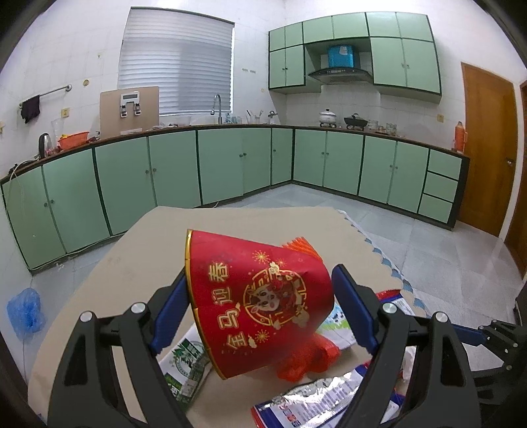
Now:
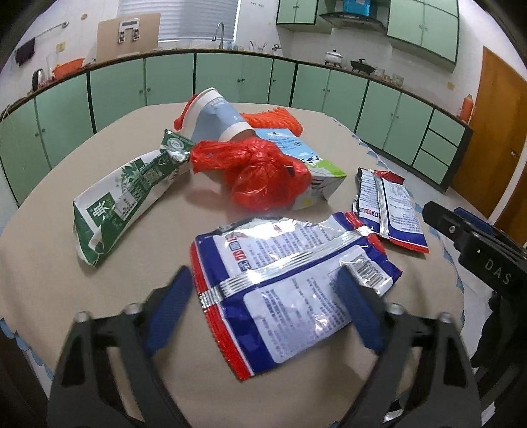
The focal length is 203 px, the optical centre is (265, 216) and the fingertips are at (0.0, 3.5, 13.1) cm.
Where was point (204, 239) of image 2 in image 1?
[263, 408]
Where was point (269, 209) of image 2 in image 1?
[306, 377]
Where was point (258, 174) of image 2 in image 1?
[297, 360]
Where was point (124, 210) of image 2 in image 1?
[189, 390]
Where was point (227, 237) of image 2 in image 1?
[280, 407]
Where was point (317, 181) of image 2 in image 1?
[342, 350]
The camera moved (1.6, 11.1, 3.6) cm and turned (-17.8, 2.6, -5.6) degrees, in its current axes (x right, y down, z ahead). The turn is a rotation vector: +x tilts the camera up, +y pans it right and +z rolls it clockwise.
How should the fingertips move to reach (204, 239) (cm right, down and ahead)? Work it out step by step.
Match in image 1: (263, 408)
Lens distortion: too large to triangulate
Depth ~ 12.6 cm
Right of the camera = (x - centre x) * depth / focal length = (204 - 265) * 12.6 / 203 = -3.8 cm
Down from the camera = (y - centre y) * depth / focal length = (239 - 216) * 12.6 / 203 = 1.4 cm
Offset = (right, down, depth) - fingertips = (-3.8, 1.4, 12.6) - (0.0, 3.5, 13.1) = (-3.8, -2.1, -0.5) cm
Between the fingers? no
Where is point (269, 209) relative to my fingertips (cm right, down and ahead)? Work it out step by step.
Match in image 1: (306, 377)
Lens distortion: too large to triangulate
Depth ~ 16.2 cm
Right of the camera = (x - centre x) * depth / focal length = (269 - 265) * 16.2 / 203 = 0.3 cm
Down from the camera = (y - centre y) * depth / focal length = (209 - 216) * 16.2 / 203 = -0.6 cm
Offset = (right, down, depth) - fingertips = (0.3, -0.6, 16.2) - (0.0, 3.5, 13.1) = (0.3, -4.1, 3.1) cm
Between the fingers? no
